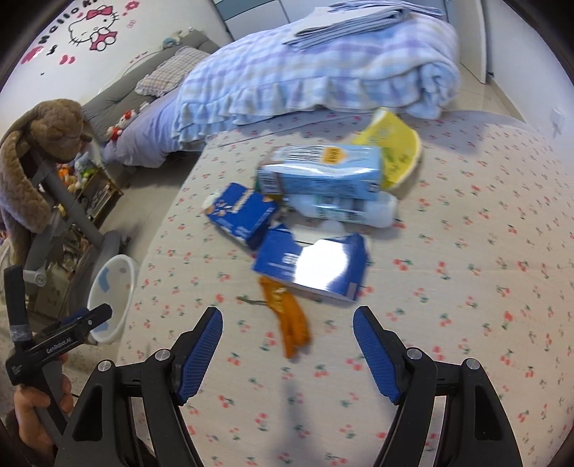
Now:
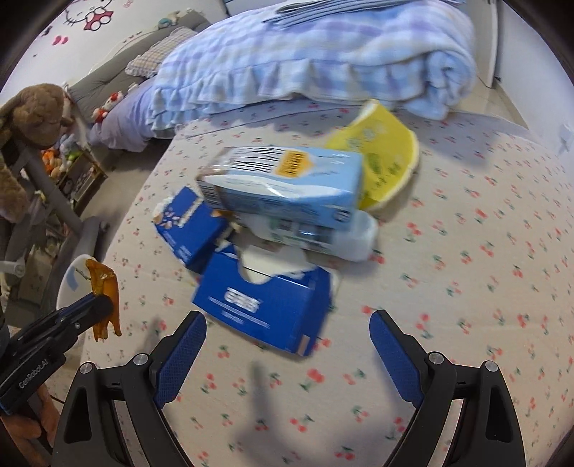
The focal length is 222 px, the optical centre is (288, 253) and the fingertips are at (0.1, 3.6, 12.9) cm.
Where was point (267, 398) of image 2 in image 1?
[325, 343]
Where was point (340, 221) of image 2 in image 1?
[372, 191]
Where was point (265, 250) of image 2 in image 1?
[308, 227]
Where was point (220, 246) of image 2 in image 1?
[272, 225]
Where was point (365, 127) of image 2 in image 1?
[380, 128]
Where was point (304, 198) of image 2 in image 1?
[346, 176]
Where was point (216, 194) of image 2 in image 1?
[275, 179]
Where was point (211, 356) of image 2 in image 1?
[271, 315]
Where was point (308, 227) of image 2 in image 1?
[346, 201]
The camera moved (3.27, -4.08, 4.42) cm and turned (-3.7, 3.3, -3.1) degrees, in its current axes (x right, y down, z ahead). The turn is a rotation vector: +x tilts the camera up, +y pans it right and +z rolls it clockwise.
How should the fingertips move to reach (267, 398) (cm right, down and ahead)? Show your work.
In image 1: (325, 343)
Lens distortion: too large to triangulate
Depth ≈ 14.0 cm
Right of the camera ≈ -1.6 cm
Down from the camera ≈ 10.9 cm
From the fingertips = (right, down, depth) − fingertips = (-1.6, 10.9, 14.0) − (0.1, 3.6, 12.9) = (-1.7, 7.3, 1.1) cm
Is that point where the fingertips would close? no
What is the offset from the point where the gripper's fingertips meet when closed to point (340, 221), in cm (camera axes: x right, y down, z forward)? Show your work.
In image 1: (372, 191)
Lens distortion: too large to triangulate
Depth ≈ 13.4 cm
Right of the camera = (x − centre x) × depth / focal length = (340 − 288) × 13.4 / 222 = 3.1 cm
Down from the camera = (y − centre y) × depth / focal length = (221 − 253) × 13.4 / 222 = -1.9 cm
From the fingertips = (right, down, depth) − fingertips = (3.1, -1.9, 13.4) − (0.1, 3.6, 12.9) = (3.0, -5.5, 0.5) cm
Is that point where the fingertips would close? no
